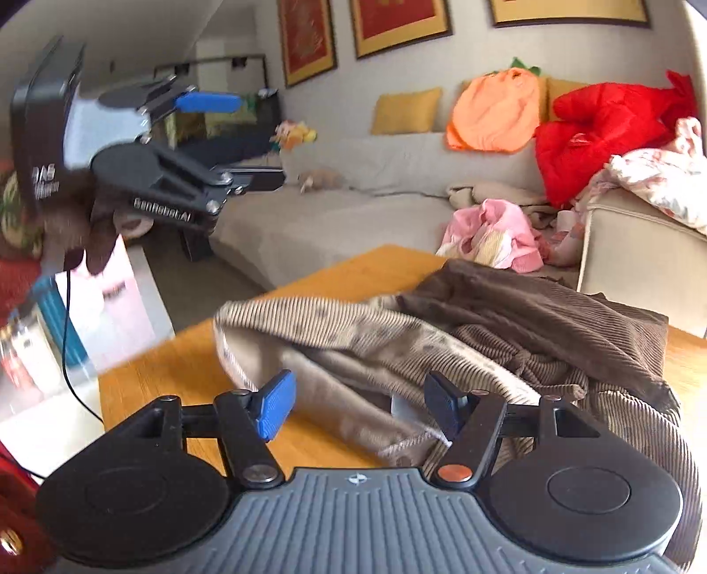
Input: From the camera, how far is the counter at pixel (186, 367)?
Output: 33.5 cm
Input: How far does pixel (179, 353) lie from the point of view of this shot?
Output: 35.7 cm
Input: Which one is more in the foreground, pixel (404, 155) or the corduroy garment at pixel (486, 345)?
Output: the corduroy garment at pixel (486, 345)
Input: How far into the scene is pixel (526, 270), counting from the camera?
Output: 56.7 cm
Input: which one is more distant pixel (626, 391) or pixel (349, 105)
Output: pixel (349, 105)
